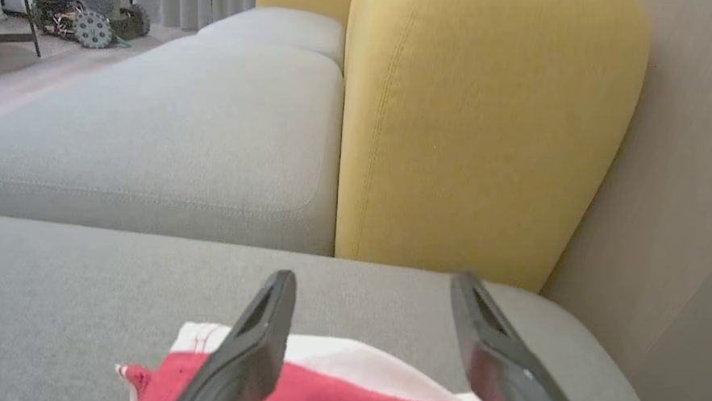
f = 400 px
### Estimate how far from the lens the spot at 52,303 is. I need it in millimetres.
Somewhere near 294 millimeters.

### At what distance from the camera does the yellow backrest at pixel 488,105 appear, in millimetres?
Somewhere near 422 millimeters.

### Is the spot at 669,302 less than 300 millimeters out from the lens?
no

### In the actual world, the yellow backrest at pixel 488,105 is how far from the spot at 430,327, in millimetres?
Straight line: 235 millimeters.

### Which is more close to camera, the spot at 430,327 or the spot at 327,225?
The spot at 430,327 is closer to the camera.

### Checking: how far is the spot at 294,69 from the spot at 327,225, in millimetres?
Around 705 millimeters, point to point.

